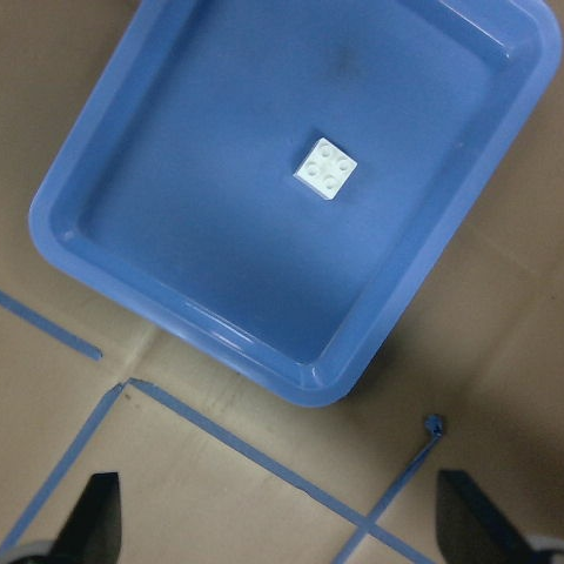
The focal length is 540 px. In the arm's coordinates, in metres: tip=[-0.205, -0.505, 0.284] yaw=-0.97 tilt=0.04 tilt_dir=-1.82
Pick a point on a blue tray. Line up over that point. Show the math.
Blue tray: at (172, 205)
Going straight down, the gripper lands at: (245, 307)
Offset right in the image: about -0.058 m
Offset up in the image: about 0.082 m
Image right, in the arm's axes = (cos(yaw), sin(yaw)) = (cos(-0.97), sin(-0.97)) = (0.565, -0.825)
Image up, in the arm's axes = (-sin(yaw), cos(yaw)) = (0.825, 0.565)
Move = offset right * image right + offset up * image up = -0.058 * (0.565, -0.825) + 0.082 * (0.825, 0.565) = (0.035, 0.094) m
Target = tip + move = (-0.205, -0.505) + (0.035, 0.094) = (-0.170, -0.411) m
Distance to move = sqrt(0.035^2 + 0.094^2) = 0.100 m
Already lined up (within 0.02 m)? 0.100 >= 0.02, so no
